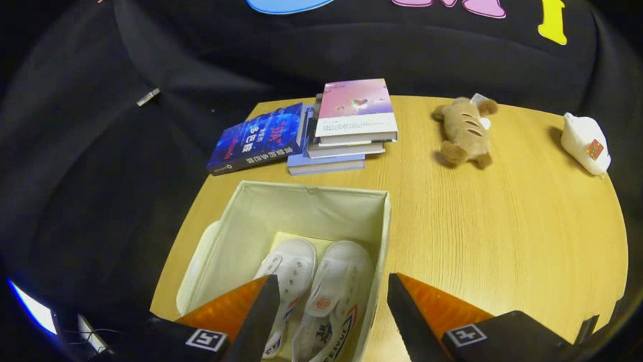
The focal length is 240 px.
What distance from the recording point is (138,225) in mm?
653

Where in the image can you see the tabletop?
(516,229)

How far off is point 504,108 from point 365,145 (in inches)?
19.33

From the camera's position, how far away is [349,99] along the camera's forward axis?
20.11 inches

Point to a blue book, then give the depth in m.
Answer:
[260, 138], 0.541 m

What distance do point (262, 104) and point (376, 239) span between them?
0.702 m

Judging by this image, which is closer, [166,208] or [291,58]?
[291,58]

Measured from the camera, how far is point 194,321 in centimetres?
8.3

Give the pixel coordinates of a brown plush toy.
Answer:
[466, 131]

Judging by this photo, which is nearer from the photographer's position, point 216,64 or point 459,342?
point 459,342

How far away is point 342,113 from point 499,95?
56.5cm

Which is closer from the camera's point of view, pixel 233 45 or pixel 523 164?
pixel 523 164

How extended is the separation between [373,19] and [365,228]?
0.611 metres

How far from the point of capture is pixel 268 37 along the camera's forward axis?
1.936ft

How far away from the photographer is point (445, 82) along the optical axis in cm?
60.2

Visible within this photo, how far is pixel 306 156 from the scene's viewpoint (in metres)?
0.494

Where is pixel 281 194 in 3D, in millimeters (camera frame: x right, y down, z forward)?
(-52, 20, 303)

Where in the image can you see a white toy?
(585, 143)

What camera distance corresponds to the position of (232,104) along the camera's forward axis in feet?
2.814

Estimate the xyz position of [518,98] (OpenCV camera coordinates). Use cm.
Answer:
(65.3, -33.0, 53.7)

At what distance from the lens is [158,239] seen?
0.714 metres
